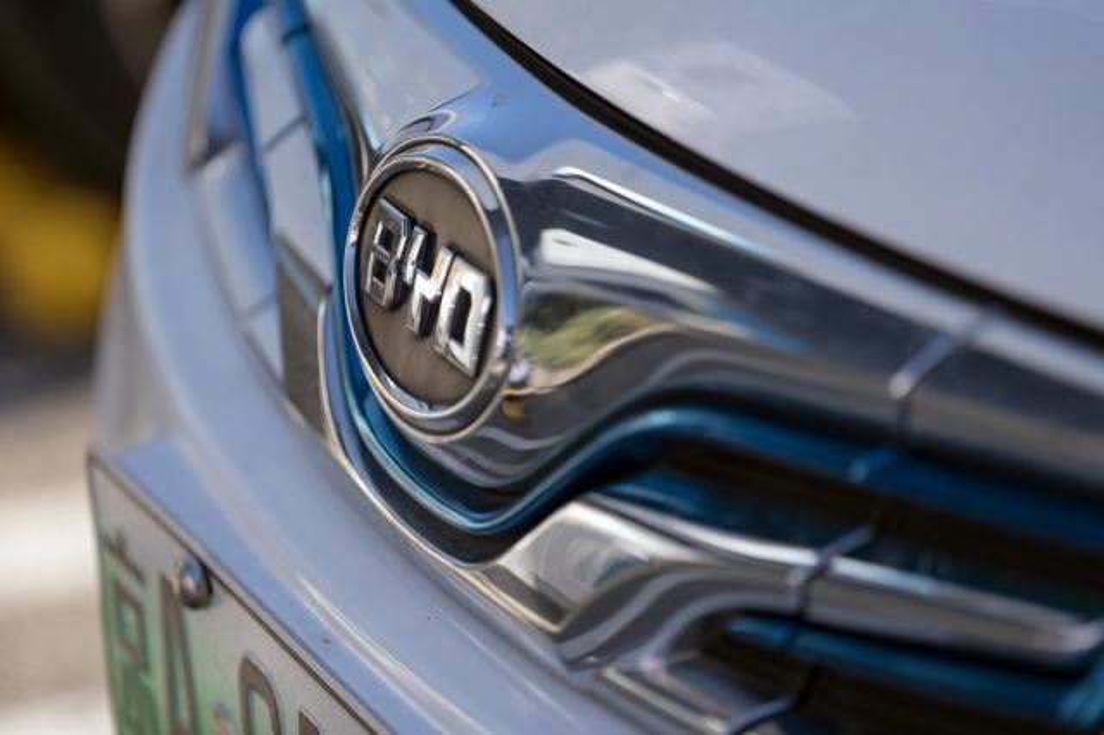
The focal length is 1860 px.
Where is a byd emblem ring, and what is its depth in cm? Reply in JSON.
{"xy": [433, 287], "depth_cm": 68.6}
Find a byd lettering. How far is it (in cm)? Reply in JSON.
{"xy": [430, 287], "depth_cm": 68.7}
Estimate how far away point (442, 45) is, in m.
0.75
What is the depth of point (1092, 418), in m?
0.56
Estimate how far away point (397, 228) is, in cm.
70.5
